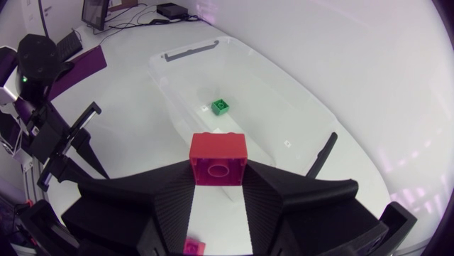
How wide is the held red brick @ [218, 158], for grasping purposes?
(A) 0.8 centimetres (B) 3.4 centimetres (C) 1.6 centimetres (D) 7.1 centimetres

B

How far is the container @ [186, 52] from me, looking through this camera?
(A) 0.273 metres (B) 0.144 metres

A

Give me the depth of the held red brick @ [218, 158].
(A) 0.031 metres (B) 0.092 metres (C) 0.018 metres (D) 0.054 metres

B

